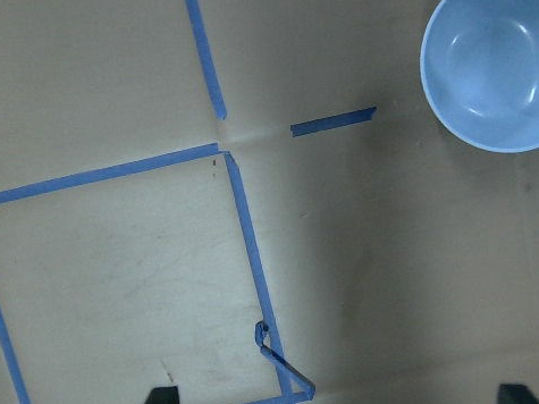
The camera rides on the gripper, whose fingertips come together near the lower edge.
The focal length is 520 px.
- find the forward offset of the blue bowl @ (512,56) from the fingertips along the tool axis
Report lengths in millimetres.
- 282 mm
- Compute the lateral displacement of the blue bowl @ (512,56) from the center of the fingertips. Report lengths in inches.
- 6.2 in right
